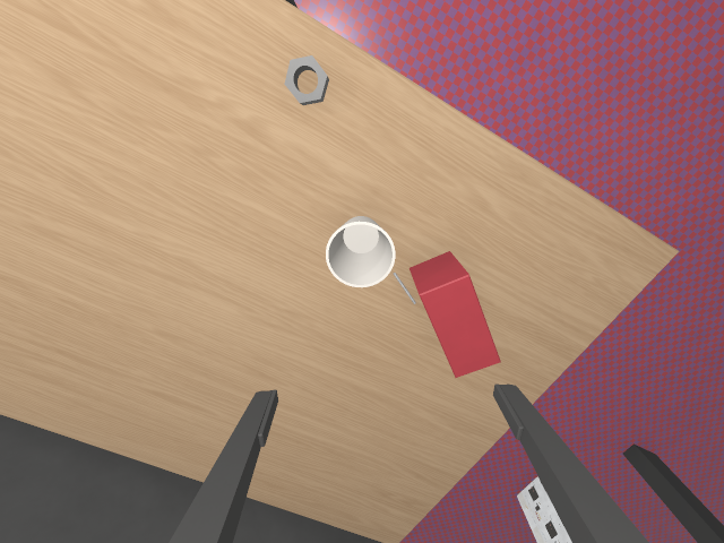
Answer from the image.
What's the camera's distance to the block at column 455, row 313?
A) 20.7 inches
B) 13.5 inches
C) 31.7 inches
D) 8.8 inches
B
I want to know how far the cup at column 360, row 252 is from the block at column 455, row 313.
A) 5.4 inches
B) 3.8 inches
A
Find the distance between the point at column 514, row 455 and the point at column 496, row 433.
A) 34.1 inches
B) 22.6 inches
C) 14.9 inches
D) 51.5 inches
D
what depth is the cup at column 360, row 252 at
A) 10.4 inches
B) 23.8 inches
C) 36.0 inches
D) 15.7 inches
D
